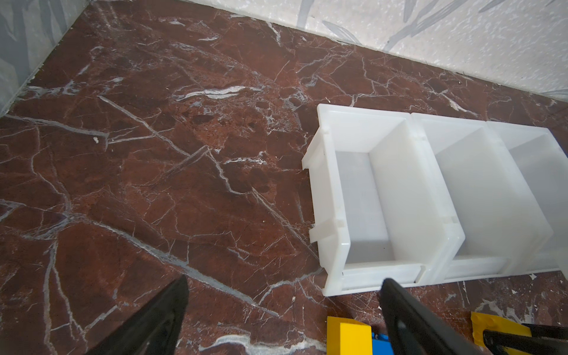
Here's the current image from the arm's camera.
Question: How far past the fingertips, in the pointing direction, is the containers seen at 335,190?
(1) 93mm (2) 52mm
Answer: 1

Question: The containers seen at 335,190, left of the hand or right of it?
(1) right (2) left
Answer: 1

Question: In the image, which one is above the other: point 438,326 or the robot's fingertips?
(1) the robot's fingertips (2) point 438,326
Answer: 1

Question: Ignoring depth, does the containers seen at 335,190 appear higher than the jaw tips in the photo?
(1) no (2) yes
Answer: 2

